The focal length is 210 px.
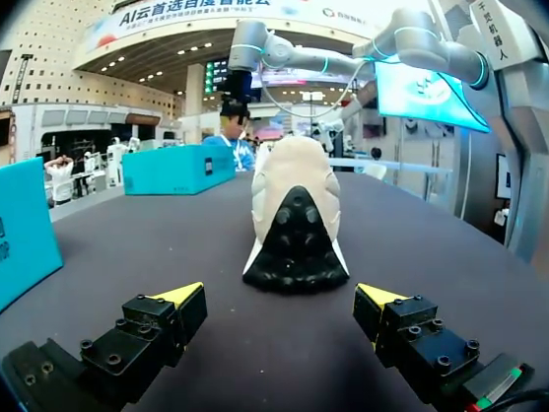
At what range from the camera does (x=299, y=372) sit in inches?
3.49

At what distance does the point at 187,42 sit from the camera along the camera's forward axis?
471.4 centimetres

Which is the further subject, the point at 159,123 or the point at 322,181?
the point at 159,123

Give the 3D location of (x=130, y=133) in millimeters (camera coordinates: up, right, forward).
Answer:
(2545, -5073, 5738)

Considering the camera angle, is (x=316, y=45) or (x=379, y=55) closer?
(x=379, y=55)

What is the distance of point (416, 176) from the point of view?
3.223m

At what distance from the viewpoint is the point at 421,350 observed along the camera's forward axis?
4.0 centimetres

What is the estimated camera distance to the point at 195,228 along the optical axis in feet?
1.007

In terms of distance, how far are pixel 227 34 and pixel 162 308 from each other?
7231 mm

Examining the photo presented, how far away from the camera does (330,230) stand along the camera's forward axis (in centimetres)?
15.8

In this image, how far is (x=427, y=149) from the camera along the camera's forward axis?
3.080 metres

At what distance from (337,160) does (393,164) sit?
677 millimetres

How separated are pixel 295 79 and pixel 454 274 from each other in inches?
286.60

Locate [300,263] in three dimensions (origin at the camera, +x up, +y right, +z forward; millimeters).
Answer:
(-43, 19, 149)

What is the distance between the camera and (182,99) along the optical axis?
23.736 ft

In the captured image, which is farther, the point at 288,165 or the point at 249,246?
the point at 249,246

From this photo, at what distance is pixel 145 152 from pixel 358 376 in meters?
0.682

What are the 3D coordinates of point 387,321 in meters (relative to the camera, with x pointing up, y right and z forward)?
(-0.047, 0.046, 0.066)

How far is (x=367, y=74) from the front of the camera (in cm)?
66.4

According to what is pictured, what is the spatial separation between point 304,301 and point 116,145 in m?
6.502

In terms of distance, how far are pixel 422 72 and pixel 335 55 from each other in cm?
113.9

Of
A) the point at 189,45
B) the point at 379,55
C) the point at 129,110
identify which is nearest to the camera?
the point at 379,55

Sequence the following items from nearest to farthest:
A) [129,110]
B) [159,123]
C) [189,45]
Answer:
1. [189,45]
2. [129,110]
3. [159,123]
